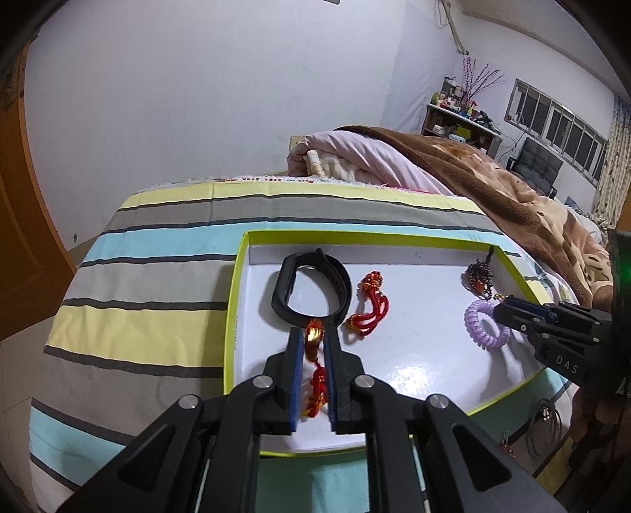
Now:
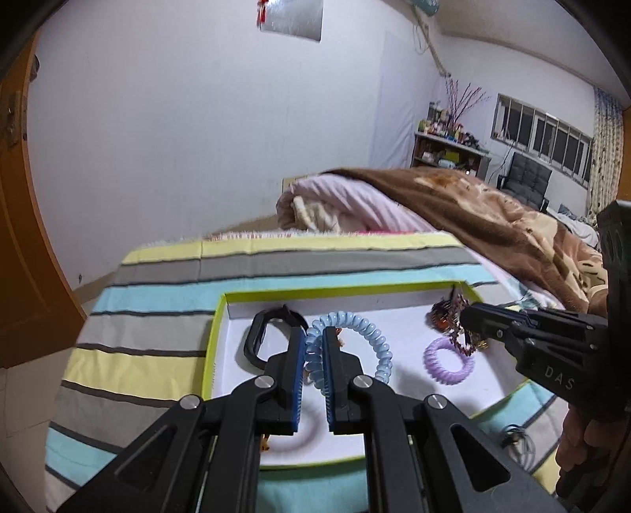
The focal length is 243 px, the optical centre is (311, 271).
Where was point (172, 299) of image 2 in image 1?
[178, 243]
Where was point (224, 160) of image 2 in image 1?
[232, 115]
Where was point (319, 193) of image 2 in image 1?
[336, 147]
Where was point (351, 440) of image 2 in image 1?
hidden
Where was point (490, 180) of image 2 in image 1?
[500, 161]
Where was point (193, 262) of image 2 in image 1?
[204, 203]
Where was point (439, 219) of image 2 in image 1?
[457, 187]
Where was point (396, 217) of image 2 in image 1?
[417, 179]
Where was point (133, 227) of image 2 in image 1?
[132, 182]
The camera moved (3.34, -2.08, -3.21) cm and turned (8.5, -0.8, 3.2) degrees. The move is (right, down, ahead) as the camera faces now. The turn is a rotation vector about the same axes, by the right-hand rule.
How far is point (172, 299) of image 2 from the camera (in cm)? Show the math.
In image 1: (178, 243)
Lens distortion: too large to triangulate
Depth ≈ 23.9 cm
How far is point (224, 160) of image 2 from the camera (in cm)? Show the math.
In image 1: (232, 115)
Lens distortion: too large to triangulate
Depth ≈ 103.7 cm
